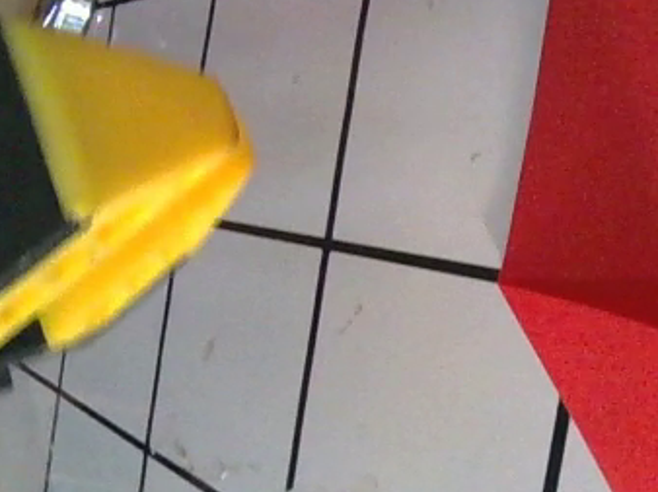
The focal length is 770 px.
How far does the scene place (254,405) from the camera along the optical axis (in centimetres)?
27.8

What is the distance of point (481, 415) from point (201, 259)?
155mm

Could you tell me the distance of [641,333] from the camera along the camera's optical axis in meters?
0.16

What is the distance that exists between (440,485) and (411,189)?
3.36 inches

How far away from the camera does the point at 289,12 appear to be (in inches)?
11.34

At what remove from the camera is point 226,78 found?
318 mm

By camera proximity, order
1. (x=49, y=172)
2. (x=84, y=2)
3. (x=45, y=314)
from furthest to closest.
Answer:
(x=84, y=2) > (x=45, y=314) > (x=49, y=172)

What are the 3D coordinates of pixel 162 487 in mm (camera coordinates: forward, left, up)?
(323, 68, -100)

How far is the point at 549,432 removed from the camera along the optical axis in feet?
0.59

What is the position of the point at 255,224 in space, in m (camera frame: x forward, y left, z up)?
(0.290, 0.026, 0.008)

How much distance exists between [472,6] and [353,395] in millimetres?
120

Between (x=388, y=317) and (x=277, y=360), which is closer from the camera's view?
(x=388, y=317)

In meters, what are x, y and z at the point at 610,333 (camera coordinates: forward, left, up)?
(0.171, -0.065, -0.020)

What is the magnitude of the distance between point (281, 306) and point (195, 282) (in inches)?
2.39

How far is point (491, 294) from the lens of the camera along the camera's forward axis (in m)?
0.20

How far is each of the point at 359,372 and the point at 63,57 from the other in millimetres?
135

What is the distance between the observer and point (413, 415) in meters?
0.22

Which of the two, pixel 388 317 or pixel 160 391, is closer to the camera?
pixel 388 317

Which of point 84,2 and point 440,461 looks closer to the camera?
point 440,461

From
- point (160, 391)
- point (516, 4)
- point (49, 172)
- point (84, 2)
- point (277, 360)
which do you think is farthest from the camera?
point (84, 2)

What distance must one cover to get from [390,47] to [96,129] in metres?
0.13

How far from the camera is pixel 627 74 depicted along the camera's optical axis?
175 mm

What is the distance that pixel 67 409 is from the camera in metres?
0.40
